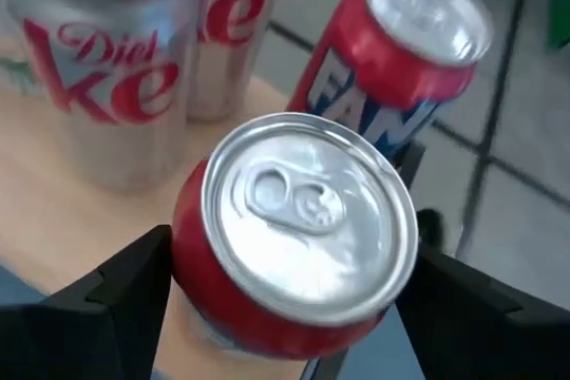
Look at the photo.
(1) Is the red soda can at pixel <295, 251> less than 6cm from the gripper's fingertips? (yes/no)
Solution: yes
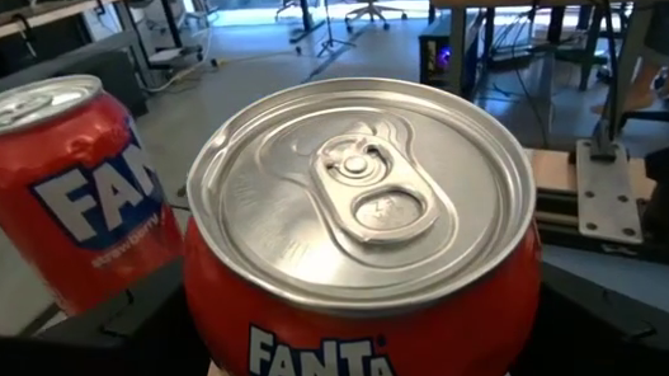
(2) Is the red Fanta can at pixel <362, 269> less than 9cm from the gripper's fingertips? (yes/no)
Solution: yes
